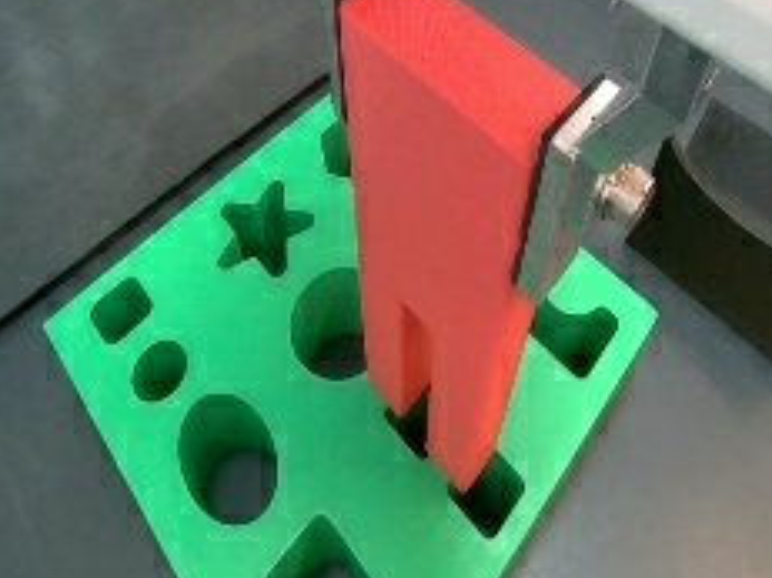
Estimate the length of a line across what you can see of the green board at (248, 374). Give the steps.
Physical size ≈ 24.2 cm
Edge pixels: (95, 283), (522, 539)
Size in the image = √((522 − 95)² + (539 − 283)²) = 498 px
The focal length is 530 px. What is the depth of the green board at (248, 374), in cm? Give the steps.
Depth = focal length × physical size / size in the image = 530 × 24.2 / 498 = 25.8 cm
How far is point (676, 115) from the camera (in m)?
0.09
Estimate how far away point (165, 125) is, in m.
0.37
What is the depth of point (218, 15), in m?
0.38
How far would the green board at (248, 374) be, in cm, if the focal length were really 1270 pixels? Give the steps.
Depth = focal length × physical size / size in the image = 1270 × 24.2 / 498 = 61.7 cm
